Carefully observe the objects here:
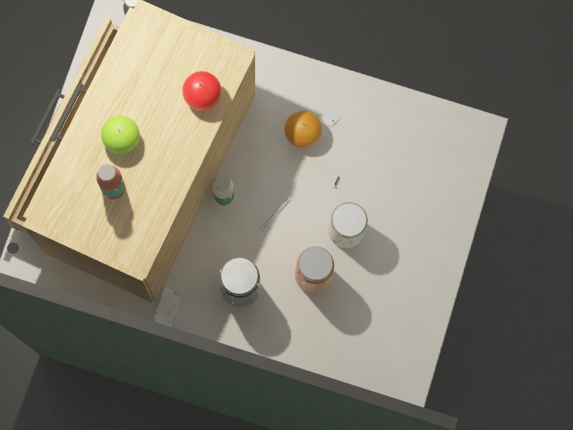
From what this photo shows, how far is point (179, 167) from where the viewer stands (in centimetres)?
266.1

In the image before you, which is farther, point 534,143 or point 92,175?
point 534,143

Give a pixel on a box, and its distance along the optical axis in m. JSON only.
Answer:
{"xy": [167, 306], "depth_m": 2.808}

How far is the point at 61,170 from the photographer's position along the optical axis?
265.5cm

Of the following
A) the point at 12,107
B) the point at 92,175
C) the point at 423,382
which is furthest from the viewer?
the point at 12,107

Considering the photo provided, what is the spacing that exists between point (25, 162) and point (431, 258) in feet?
4.480

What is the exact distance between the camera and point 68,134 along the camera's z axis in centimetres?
268.4

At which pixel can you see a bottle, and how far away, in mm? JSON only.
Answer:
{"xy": [110, 181], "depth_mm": 2546}

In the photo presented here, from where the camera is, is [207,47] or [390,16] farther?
[390,16]

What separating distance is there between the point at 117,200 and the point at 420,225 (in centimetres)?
65.6

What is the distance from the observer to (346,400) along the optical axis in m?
2.386

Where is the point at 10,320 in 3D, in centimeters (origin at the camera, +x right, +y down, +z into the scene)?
(-57.2, 21.8, 293.8)

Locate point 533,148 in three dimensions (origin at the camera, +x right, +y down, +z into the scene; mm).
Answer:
(670, -181, 3851)

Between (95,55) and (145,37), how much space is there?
0.664 feet

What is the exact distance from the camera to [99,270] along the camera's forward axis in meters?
2.745

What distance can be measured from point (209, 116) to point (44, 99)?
4.204ft

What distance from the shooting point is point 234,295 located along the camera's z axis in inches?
108.35

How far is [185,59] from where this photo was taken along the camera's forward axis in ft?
8.878

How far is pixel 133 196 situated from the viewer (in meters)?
2.647
